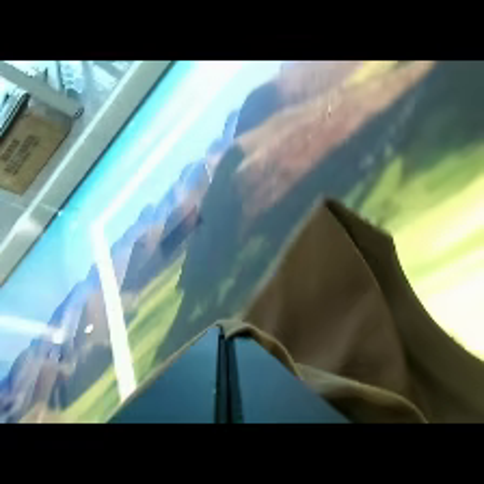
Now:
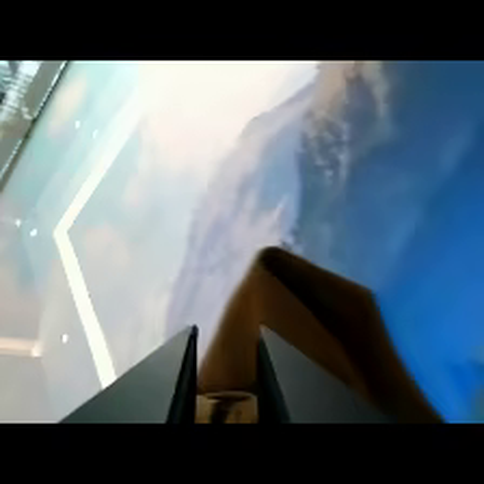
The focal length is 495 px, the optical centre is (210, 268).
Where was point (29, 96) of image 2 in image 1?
[125, 102]
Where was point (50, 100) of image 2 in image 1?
[142, 107]
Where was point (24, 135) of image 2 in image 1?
[116, 133]
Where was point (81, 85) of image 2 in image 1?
[171, 97]
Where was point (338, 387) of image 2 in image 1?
on the gripper
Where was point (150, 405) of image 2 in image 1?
on the gripper
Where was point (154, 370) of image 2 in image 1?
on the gripper
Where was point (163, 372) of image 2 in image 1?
on the gripper
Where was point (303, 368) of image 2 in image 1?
on the gripper
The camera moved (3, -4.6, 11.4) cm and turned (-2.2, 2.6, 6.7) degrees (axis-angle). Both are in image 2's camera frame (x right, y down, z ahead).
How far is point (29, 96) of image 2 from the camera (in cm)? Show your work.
Same point in image 1: (125, 102)
Lens distortion: small
Corrected for the turn = (125, 102) rotated by (2.2, -2.6, -6.7) degrees = (80, 92)
Shift in x = 80 − 29 = 51 px
Pixels from centre = 80 − 210 = -130 px
Depth = (focal length × move right − pixels from centre × move ahead) ÷ shift = (495 × 3 − (-130) × 11.4) ÷ 51 = (1485 − (-1482)) ÷ 51 = 2967 ÷ 51 = 58.2 cm
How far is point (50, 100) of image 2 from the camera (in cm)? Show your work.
Same point in image 1: (142, 107)
Lens distortion: small
Corrected for the turn = (142, 107) rotated by (2.2, -2.6, -6.7) degrees = (98, 95)
Shift in x = 98 − 50 = 48 px
Pixels from centre = 98 − 210 = -112 px
Depth = (focal length × move right − pixels from centre × move ahead) ÷ shift = (495 × 3 − (-112) × 11.4) ÷ 48 = (1485 − (-1276.8)) ÷ 48 = 2761.8 ÷ 48 = 57.5 cm
